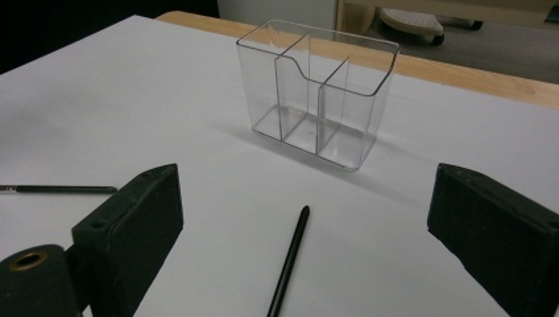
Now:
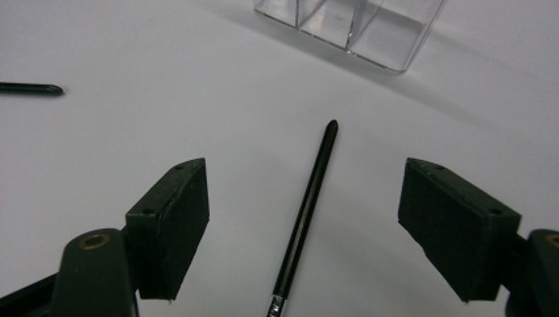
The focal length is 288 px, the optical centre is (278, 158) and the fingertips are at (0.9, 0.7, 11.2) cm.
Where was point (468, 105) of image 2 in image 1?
[405, 191]
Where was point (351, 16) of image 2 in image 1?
[317, 132]
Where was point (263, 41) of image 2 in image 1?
[257, 151]
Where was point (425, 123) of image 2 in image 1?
[373, 206]
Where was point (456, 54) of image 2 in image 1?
[395, 155]
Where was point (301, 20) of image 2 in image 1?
[284, 135]
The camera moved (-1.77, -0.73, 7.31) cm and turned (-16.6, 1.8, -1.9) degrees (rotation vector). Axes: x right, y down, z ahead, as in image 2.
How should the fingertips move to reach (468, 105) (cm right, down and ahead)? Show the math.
In image 1: (405, 191)
Lens distortion: small
Without the rotation = (405, 191) rotated by (16.6, -1.8, 1.9) degrees = (395, 111)
Disparity in x = 395 − 468 = -73 px
Pixels from centre = 395 − 278 = 117 px
Depth = (focal length × move right − pixels from centre × move ahead) / disparity = (288 × (-1.77) − 117 × 7.31) / (-73) = (-509.76 − 855.27) / (-73) = -1365.03 / (-73) = 18.7 cm
Right of the camera ≈ 12.5 cm
Down from the camera ≈ -3.5 cm
Offset = (right, down, depth) − fingertips = (12.5, -3.5, 18.7) − (0.9, 0.7, 11.2) = (11.6, -4.2, 7.5) cm
Between the fingers? no
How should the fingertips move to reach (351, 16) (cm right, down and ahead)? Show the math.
In image 1: (317, 132)
Lens distortion: small
Without the rotation = (317, 132) rotated by (16.6, -1.8, 1.9) degrees = (313, 45)
Disparity in x = 313 − 351 = -38 px
Pixels from centre = 313 − 278 = 35 px
Depth = (focal length × move right − pixels from centre × move ahead) / disparity = (288 × (-1.77) − 35 × 7.31) / (-38) = (-509.76 − 255.85) / (-38) = -765.61 / (-38) = 20.1 cm
Right of the camera = (x − centre x) × depth / focal length = (351 − 278) × 20.1 / 288 = 5.1 cm
Down from the camera = (y − centre y) × depth / focal length = (16 − 158) × 20.1 / 288 = -9.9 cm
Offset = (right, down, depth) − fingertips = (5.1, -9.9, 20.1) − (0.9, 0.7, 11.2) = (4.2, -10.6, 8.9) cm
Between the fingers? no
